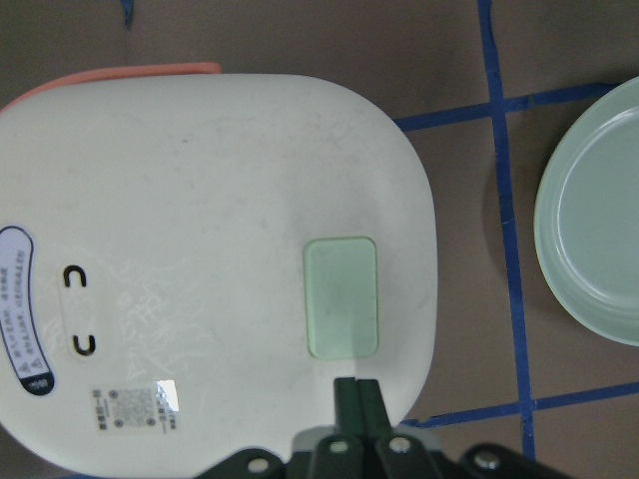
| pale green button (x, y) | [342, 295] |
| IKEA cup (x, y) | Not in this picture. |
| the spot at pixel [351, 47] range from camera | 32.8cm. |
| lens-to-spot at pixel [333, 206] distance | 16.1cm. |
